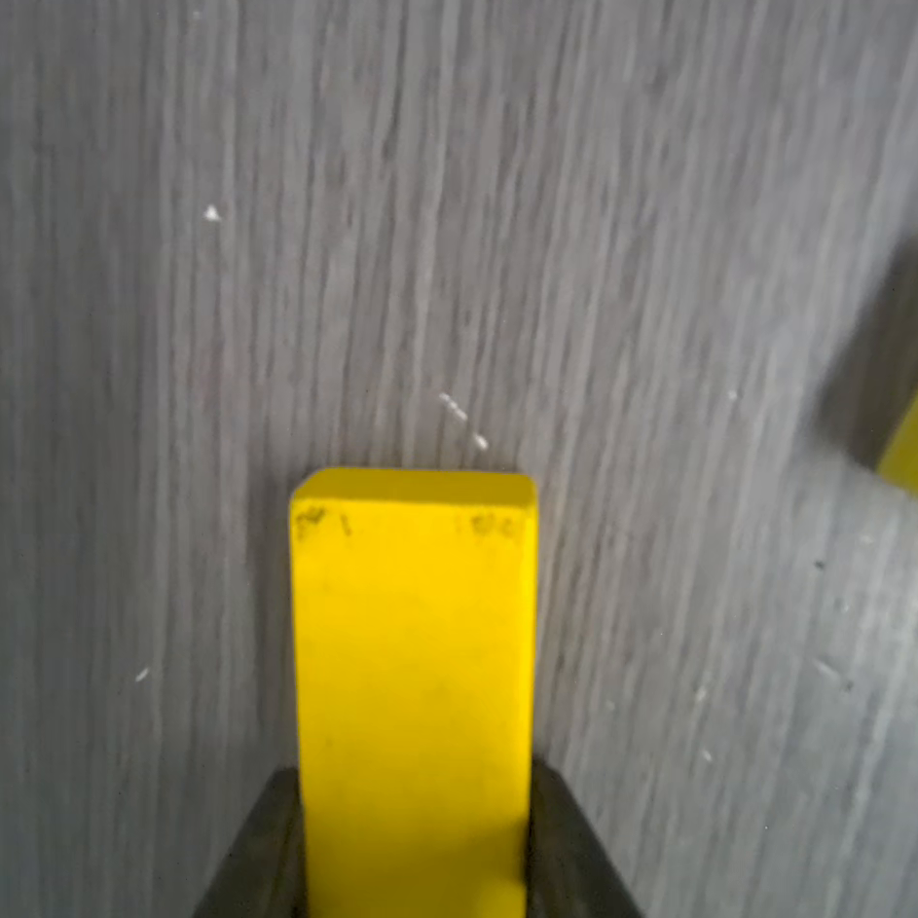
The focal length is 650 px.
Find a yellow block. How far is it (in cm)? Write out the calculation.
Position in the image: (410, 546)
Endpoints: (300, 758), (531, 758)
Size in pixels = 531 - 300 = 231 px
Actual size ≈ 2.7 cm
Distance from the camera = focal length * actual size / size in pixels = 650 * 2.7 / 231 = 7.6 cm
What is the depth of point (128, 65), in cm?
8.2
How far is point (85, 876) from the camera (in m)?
0.107
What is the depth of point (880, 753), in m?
0.083
